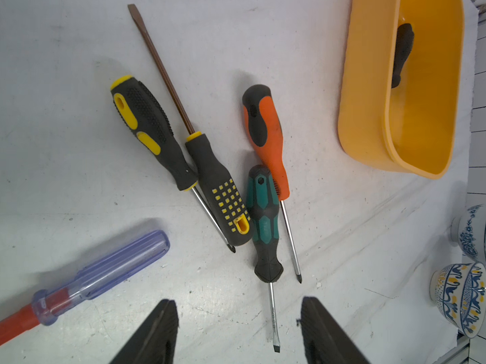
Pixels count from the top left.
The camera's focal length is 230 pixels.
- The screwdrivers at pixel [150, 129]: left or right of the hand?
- For the screwdrivers at pixel [150, 129], it's left.
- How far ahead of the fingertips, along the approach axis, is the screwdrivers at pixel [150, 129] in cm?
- Approximately 8.5 centimetres.
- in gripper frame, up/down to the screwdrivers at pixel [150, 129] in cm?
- Offset is 4.7 centimetres up.
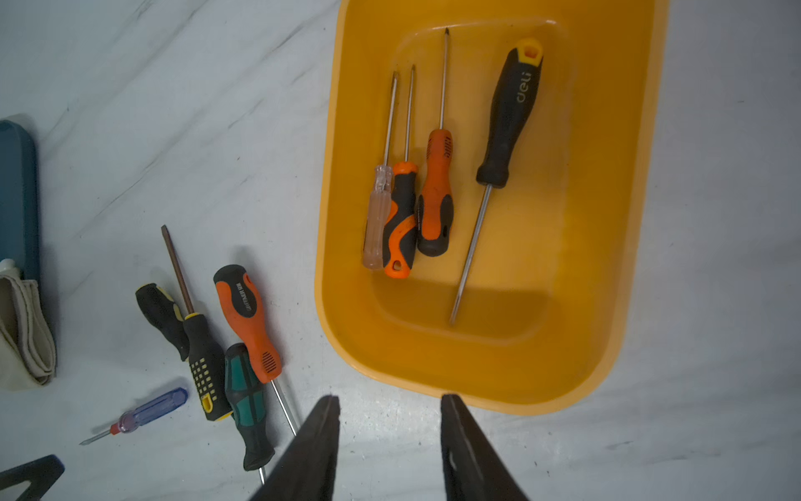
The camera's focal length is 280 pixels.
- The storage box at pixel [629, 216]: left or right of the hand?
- For the storage box, it's right.
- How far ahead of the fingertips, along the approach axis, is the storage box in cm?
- Approximately 6.0 centimetres.
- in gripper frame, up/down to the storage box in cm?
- Offset is 4.3 centimetres up.
